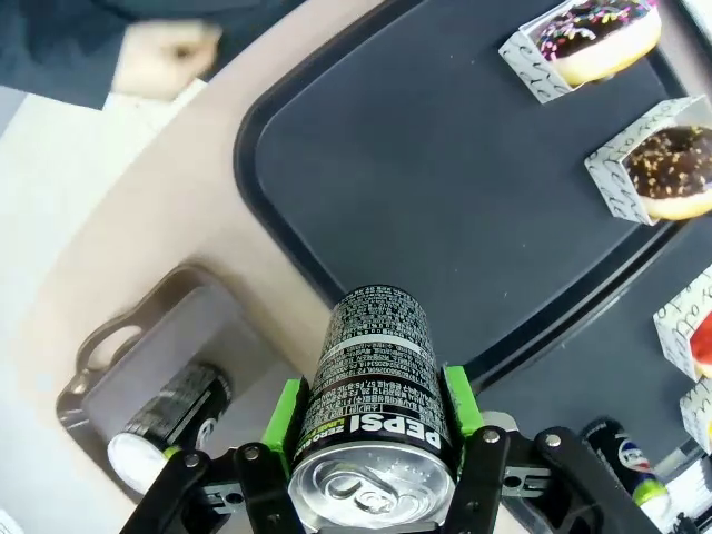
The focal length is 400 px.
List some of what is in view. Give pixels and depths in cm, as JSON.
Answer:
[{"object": "Pepsi can", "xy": [377, 384], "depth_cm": 11.1}]

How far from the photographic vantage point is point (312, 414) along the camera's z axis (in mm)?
111

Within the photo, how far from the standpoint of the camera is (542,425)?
0.316 m

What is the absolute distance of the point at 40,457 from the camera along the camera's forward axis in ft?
1.309

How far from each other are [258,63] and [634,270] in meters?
0.335

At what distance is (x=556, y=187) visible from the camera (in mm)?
265

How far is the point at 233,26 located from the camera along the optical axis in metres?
0.253

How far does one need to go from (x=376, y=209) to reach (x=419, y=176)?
0.038m

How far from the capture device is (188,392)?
27.2 centimetres

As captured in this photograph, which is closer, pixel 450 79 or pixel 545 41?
pixel 545 41

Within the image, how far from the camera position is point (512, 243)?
0.278m

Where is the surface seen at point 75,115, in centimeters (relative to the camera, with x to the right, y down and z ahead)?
(-25.1, -14.1, 28.0)

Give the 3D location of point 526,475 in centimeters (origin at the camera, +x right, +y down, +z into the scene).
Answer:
(4.3, 5.2, 8.7)

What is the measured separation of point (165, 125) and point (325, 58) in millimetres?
134

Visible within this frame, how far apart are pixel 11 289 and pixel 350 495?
448 millimetres

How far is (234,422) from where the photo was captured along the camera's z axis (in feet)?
1.097

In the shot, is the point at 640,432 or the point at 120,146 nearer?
the point at 120,146
